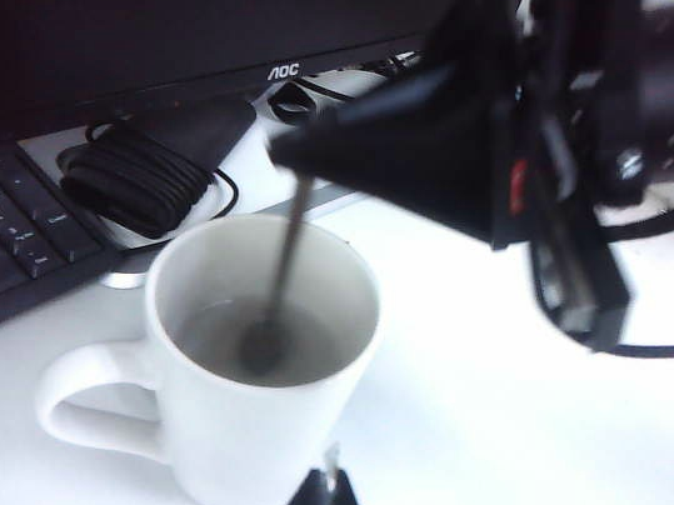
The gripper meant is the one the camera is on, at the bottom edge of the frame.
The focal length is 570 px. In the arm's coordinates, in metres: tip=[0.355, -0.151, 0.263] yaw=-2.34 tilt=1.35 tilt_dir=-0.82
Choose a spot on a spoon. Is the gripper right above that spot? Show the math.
Spoon: pixel (285, 260)
Spot straight below the gripper: below the picture
Offset right in the picture: about -0.018 m
Offset up in the picture: about 0.126 m
Picture right, in the arm's axes = (cos(yaw), sin(yaw)) = (cos(-2.34), sin(-2.34)) = (-0.696, -0.718)
Picture up, in the arm's axes = (-sin(yaw), cos(yaw)) = (0.718, -0.696)
Move = offset right * picture right + offset up * picture up = -0.018 * (-0.696, -0.718) + 0.126 * (0.718, -0.696) = (0.103, -0.075) m
Goal = tip + move = (0.355, -0.151) + (0.103, -0.075) = (0.458, -0.226) m
Distance to move = sqrt(0.103^2 + (-0.075)^2) = 0.127 m
Lined up (within 0.02 m)? 0.127 >= 0.02, so no
